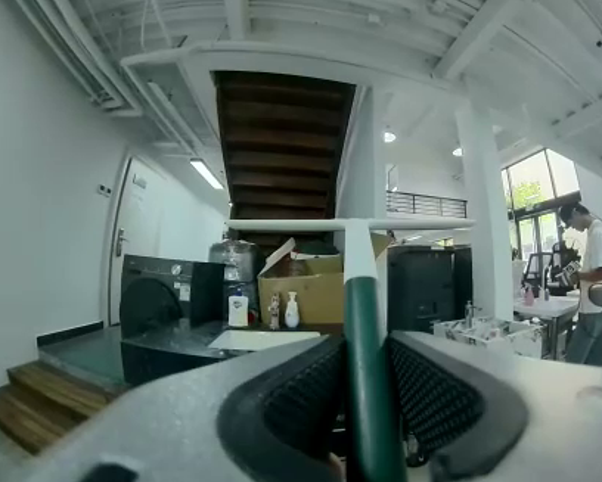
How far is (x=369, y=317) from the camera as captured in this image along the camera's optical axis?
0.342 ft

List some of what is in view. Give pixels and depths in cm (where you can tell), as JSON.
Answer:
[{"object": "white blade", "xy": [351, 224]}, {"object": "green handle", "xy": [368, 398], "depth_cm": 8.2}]

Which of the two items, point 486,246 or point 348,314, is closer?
point 348,314

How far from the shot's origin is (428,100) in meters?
1.528

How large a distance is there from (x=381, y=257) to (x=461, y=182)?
6.494m

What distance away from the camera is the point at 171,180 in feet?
11.393

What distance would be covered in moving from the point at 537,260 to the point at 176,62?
3851 millimetres

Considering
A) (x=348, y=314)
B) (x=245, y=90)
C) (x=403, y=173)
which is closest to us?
(x=348, y=314)

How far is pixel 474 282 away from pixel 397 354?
1840 millimetres

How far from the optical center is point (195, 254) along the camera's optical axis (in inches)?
167.33

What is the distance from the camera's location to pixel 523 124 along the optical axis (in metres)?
1.372

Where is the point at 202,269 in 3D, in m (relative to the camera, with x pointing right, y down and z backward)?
(-0.668, 0.190, -1.521)

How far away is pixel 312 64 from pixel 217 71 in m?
0.857

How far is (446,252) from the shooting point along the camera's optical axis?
1499 mm

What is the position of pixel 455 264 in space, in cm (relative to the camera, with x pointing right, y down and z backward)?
(129.2, 22.1, -159.1)

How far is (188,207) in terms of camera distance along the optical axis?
13.396 ft

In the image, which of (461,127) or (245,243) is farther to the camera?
(245,243)

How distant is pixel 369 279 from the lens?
118mm
